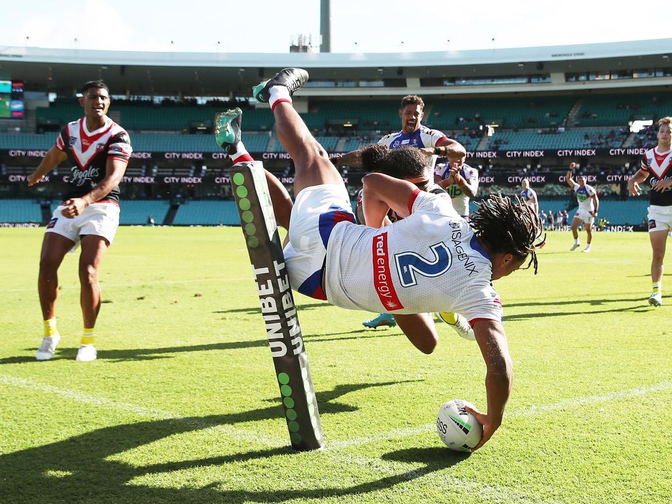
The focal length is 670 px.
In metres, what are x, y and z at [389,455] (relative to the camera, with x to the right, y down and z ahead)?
(0.27, 1.01, 3.35)

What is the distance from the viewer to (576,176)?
173ft

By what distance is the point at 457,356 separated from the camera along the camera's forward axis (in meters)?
5.67

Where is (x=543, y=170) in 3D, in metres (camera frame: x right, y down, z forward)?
(16.96, -6.62, 55.00)

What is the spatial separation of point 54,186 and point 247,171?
5940cm

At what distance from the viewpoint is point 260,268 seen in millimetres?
3502

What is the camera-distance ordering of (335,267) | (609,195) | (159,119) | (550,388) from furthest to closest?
1. (159,119)
2. (609,195)
3. (550,388)
4. (335,267)

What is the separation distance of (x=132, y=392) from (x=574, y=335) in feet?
14.1

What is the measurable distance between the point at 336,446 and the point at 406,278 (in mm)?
968

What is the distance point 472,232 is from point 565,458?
3.90 ft

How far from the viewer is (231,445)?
352cm

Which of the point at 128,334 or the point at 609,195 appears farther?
the point at 609,195

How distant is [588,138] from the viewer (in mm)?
54875

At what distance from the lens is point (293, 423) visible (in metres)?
3.39

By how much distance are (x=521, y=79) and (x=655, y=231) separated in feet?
171

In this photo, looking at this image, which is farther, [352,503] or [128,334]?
[128,334]

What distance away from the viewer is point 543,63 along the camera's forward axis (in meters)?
54.9

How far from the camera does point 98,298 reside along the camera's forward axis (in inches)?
235

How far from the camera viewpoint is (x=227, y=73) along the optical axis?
57.7 meters

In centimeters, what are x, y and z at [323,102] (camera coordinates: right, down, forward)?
(-122, -1426, 6406)

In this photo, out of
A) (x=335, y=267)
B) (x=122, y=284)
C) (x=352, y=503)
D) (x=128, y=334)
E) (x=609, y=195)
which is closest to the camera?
(x=352, y=503)

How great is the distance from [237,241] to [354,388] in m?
23.2

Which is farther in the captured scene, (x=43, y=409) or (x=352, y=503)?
(x=43, y=409)
